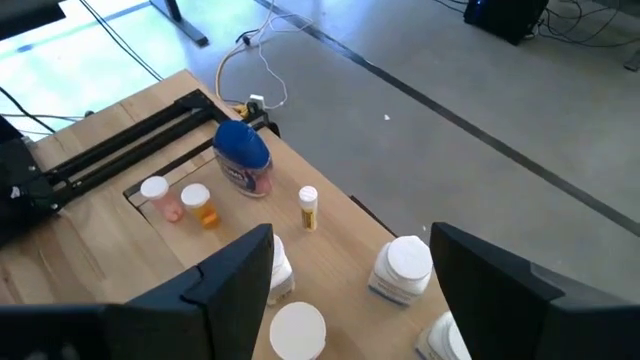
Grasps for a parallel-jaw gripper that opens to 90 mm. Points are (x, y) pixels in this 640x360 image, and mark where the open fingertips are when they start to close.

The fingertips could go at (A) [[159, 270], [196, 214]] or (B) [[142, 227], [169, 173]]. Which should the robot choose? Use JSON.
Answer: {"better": "B", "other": "misses"}

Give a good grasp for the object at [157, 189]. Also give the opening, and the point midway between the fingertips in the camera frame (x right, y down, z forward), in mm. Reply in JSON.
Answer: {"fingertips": [[145, 213], [183, 188]], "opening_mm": 47, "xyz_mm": [-180, 24, 358]}

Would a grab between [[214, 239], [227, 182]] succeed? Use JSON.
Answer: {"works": false, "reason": "blocked"}

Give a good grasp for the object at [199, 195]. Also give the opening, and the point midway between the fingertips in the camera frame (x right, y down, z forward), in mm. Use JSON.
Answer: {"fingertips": [[183, 220], [222, 197]], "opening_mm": 48, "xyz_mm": [-135, 32, 354]}

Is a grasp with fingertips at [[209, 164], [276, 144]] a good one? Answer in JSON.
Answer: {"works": true}

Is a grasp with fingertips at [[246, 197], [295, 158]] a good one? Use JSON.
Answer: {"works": false, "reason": "misses"}

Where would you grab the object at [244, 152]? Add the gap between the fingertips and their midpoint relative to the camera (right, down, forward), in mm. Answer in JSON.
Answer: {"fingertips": [[211, 162], [274, 145]], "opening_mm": 71, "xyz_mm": [-92, -28, 357]}

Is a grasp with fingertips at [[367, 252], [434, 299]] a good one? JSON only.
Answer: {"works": true}

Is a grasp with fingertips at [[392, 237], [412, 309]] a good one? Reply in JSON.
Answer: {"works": true}

